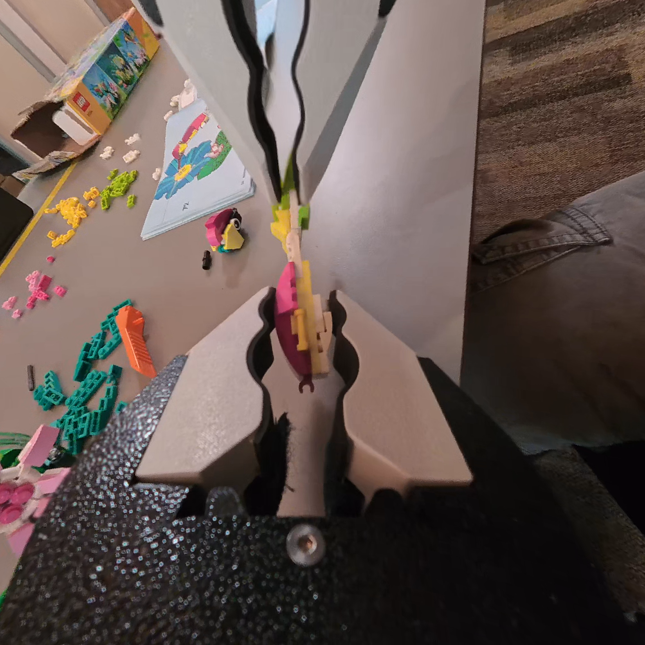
Prompt: Find the depth of the spot at column 469, row 190. Report lengths in cm.
Response: 17.5

Prompt: Work out how far the spot at column 131, row 345 is from the camera's viewpoint. Report lengths in cm.
Response: 20.4

Prompt: Need depth of the spot at column 490, row 216 from the camera. Report lengths in cm.
Response: 95.8

